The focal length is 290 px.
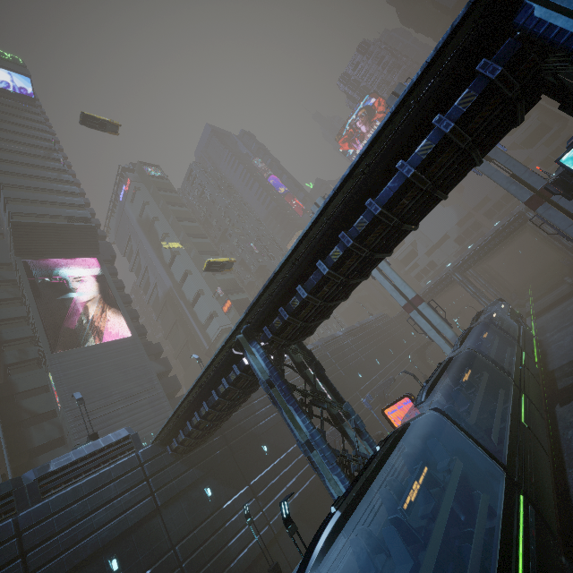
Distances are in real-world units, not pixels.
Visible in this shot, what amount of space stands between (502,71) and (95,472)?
2643 centimetres

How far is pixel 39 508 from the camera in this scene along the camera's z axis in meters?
15.2

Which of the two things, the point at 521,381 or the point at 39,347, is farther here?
the point at 39,347

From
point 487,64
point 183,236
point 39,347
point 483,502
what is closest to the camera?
point 487,64

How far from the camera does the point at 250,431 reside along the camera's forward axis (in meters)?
24.4

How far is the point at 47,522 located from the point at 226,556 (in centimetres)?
1029

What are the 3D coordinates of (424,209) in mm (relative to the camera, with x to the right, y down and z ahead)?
(4590, -2540, 9508)

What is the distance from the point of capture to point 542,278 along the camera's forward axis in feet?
242

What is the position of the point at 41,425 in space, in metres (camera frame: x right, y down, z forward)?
(-24.28, 13.80, 28.41)

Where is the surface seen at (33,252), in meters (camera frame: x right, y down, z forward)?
(-32.50, -4.43, 36.81)

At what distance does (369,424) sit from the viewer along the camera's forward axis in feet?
107

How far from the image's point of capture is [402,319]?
58.2 meters

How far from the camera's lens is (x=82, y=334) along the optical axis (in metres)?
52.3

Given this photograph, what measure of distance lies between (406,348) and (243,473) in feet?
125

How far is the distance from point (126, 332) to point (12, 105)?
4853 centimetres

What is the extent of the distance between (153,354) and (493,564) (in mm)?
40946

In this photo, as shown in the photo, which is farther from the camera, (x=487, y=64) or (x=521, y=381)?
(x=521, y=381)

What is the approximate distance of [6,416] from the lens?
2750 cm

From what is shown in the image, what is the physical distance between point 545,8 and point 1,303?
49.4 m

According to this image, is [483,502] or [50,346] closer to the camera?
[483,502]

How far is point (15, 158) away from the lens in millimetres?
42562

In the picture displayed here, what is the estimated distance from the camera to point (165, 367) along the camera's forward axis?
39.3 m

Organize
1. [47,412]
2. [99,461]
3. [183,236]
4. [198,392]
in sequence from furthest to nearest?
[183,236] > [47,412] > [99,461] > [198,392]
